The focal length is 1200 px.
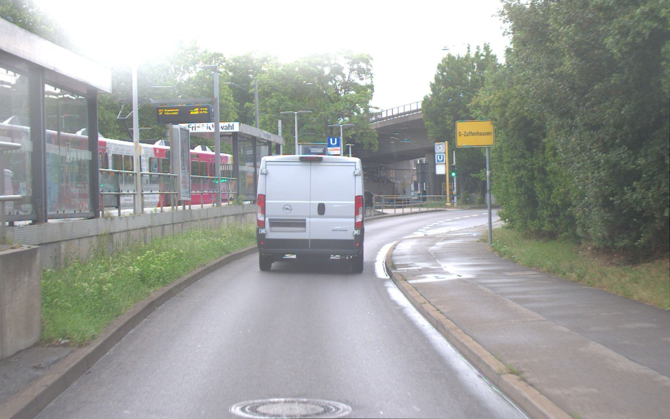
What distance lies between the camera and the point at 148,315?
13.6m

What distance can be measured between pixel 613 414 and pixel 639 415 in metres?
0.16

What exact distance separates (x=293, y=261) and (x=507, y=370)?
13.2 metres

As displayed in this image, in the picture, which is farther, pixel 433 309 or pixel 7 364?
pixel 433 309

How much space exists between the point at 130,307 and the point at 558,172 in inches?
509

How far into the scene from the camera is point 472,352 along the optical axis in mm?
10958

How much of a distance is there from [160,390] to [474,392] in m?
2.42

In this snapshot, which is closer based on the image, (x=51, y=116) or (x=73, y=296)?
(x=73, y=296)

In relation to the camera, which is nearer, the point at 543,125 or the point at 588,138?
the point at 588,138

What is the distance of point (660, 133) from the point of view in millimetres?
19362

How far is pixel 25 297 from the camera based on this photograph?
9889 millimetres

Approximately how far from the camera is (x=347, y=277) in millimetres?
21873

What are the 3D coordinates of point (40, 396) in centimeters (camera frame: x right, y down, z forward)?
(-198, 129, 811)

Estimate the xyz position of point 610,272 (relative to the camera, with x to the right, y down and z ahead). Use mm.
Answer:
(4132, 988, 17765)

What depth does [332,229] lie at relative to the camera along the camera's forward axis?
71.3ft

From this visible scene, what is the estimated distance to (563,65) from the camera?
19.0 meters

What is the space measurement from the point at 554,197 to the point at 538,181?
2.28 ft

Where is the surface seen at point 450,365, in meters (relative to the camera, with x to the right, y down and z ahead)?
(1.05, 1.42, 10.72)

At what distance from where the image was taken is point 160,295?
15577 mm

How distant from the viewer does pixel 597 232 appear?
848 inches

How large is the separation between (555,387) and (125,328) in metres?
5.13

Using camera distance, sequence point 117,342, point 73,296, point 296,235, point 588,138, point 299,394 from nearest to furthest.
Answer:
point 299,394 < point 117,342 < point 73,296 < point 588,138 < point 296,235

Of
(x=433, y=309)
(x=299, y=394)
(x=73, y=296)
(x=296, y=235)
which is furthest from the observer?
(x=296, y=235)
